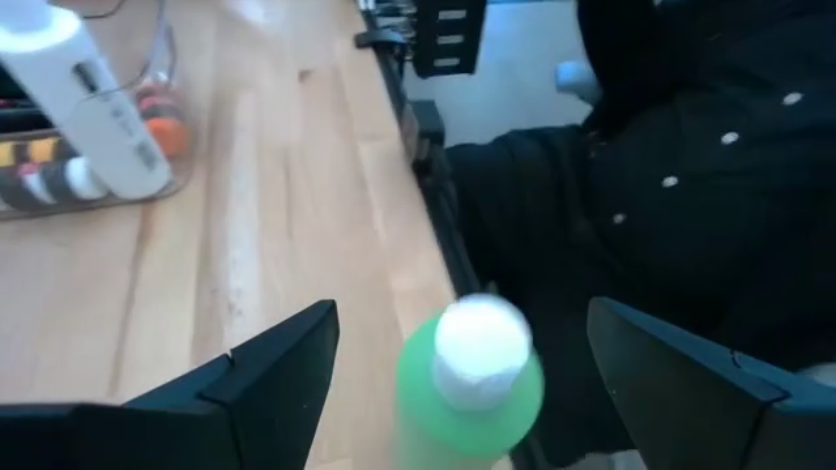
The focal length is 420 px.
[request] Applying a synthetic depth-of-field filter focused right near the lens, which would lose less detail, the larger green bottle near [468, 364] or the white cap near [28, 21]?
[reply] the larger green bottle
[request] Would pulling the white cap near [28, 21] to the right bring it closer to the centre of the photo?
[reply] yes
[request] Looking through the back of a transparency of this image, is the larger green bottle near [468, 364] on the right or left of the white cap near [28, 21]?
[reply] left
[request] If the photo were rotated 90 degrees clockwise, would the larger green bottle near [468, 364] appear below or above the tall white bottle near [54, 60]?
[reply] below
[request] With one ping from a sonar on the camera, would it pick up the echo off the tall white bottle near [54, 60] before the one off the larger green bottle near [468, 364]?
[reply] no
